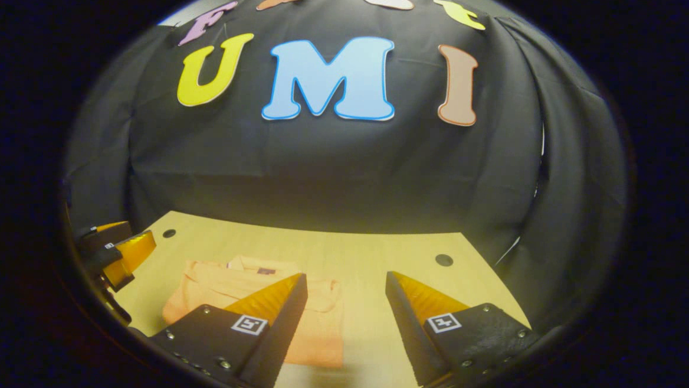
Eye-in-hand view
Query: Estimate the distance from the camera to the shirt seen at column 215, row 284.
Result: The shirt seen at column 215, row 284 lies at roughly 28.1 cm from the camera.
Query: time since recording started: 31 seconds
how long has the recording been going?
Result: 31 seconds
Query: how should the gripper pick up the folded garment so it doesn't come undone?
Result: slide under it and lift gently
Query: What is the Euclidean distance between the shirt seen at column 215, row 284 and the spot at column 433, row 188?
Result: The segment joining the shirt seen at column 215, row 284 and the spot at column 433, row 188 has a length of 62.0 cm.
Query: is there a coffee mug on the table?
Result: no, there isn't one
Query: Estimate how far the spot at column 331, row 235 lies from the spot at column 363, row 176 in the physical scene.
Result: Between the spot at column 363, row 176 and the spot at column 331, row 235, the distance is 21.2 cm.
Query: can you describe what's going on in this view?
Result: a gripper with two dark and amber fingers is pointing over a light wood table with an orange shirt lying on it. another similar gripper shows at the left edge. behind the table is a black curtain with big colorful letters on it.
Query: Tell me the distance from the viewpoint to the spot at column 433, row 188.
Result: From where the picture was taken, the spot at column 433, row 188 is about 50.6 cm away.
